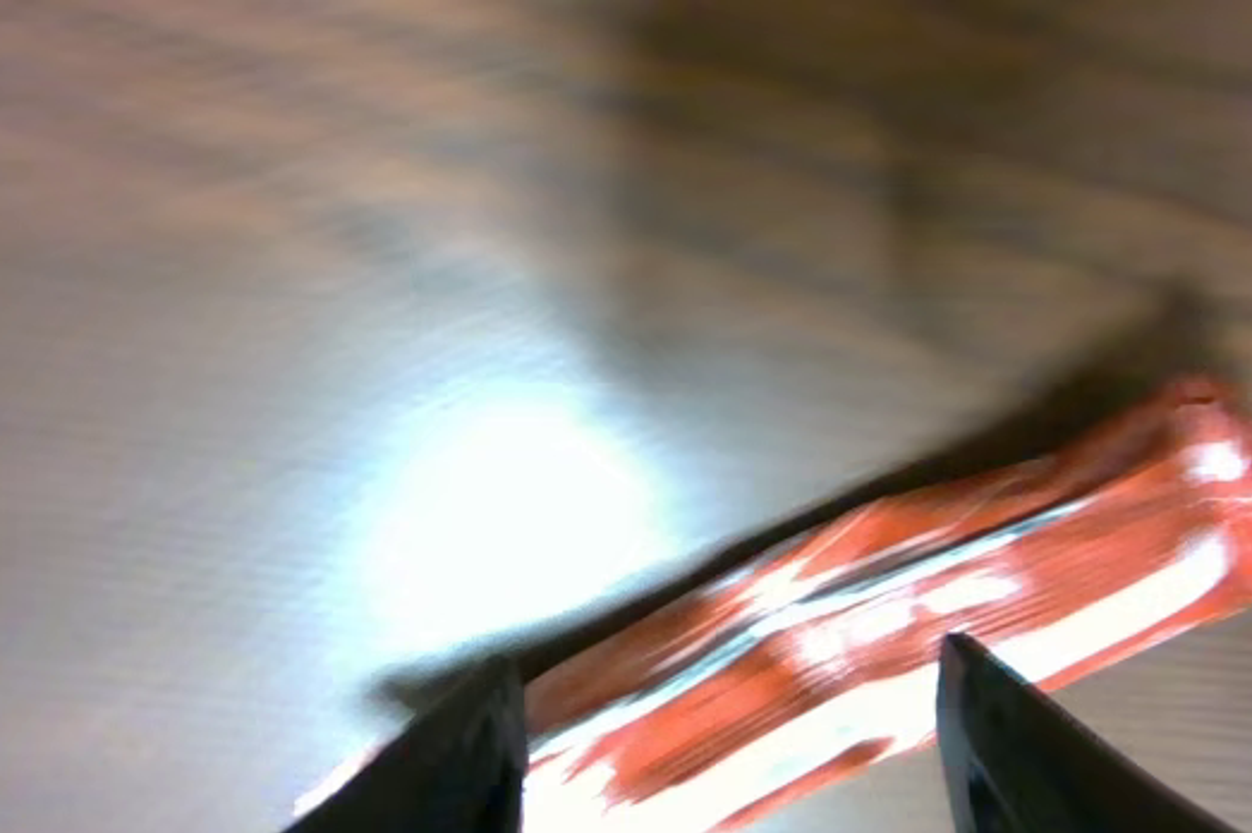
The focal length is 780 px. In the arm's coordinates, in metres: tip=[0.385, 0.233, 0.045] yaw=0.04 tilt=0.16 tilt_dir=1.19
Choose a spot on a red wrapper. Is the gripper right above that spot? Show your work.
Red wrapper: at (1076, 554)
Spot straight below the gripper: (691, 529)
Gap right in the picture ~ 0.070 m
Gap up in the picture ~ -0.002 m
Picture right, in the arm's axes = (cos(yaw), sin(yaw)) = (cos(0.04), sin(0.04)) = (0.999, 0.040)
Picture up, in the arm's axes = (-sin(yaw), cos(yaw)) = (-0.040, 0.999)
Move = gap right * picture right + gap up * picture up = 0.070 * (0.999, 0.040) + (-0.002) * (-0.040, 0.999) = (0.070, 0.001) m
New position = tip + move = (0.385, 0.233) + (0.070, 0.001) = (0.455, 0.234) m
Length of the move = sqrt(0.070**2 + 0.001**2) = 0.070 m
Lined up (within 0.02 m)? 0.070 >= 0.02, so no
